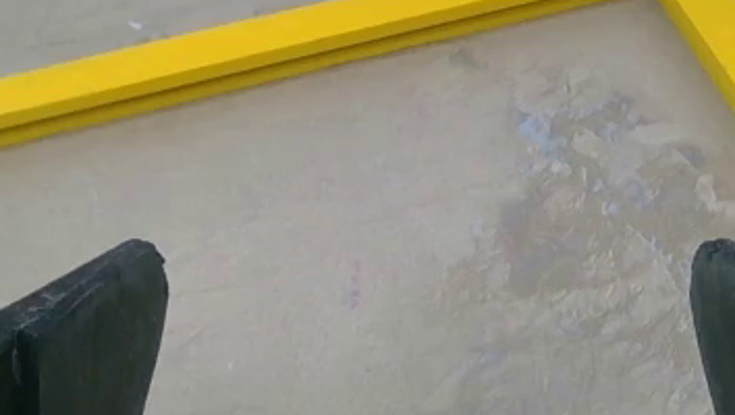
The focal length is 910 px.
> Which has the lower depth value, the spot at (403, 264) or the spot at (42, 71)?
the spot at (403, 264)
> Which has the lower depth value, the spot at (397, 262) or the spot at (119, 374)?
the spot at (119, 374)
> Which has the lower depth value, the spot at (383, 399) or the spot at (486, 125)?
the spot at (383, 399)
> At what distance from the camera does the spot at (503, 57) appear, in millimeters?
about 334 mm
